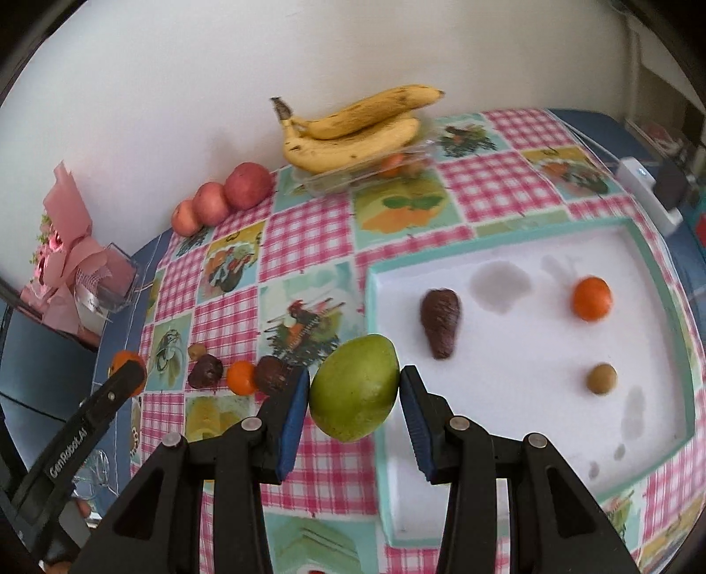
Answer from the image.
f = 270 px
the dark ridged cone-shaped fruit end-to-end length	5 centimetres
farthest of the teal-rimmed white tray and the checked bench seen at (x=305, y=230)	The checked bench
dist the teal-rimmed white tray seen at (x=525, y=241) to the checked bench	25 centimetres
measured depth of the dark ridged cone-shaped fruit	20 centimetres
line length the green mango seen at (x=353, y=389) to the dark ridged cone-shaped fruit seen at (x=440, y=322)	12 centimetres
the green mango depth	10 centimetres
